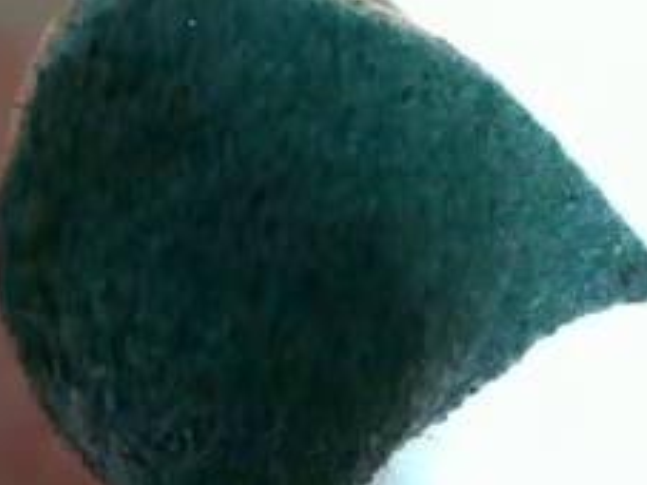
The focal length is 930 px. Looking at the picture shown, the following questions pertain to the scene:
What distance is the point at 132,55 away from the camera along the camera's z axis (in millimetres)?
90

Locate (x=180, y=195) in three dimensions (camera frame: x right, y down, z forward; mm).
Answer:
(-14, -5, 90)

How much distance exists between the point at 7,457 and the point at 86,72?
4.7 centimetres

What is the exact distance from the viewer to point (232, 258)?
0.297 ft

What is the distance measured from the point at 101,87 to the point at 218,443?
0.04m

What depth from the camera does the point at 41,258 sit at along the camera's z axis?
89mm

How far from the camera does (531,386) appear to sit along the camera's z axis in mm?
128

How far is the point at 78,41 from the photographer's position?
0.09 metres

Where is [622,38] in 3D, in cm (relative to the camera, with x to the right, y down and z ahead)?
(4.0, -2.8, 12.9)

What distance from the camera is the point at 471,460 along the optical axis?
0.13m

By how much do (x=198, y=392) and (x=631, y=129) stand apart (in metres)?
0.08

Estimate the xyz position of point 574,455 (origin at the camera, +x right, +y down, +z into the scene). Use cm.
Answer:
(3.4, 2.9, 13.1)

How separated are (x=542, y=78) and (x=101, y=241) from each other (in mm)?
67

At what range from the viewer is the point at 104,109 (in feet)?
0.29

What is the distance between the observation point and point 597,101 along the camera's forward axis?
13.0 centimetres

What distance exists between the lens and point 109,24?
0.296 feet
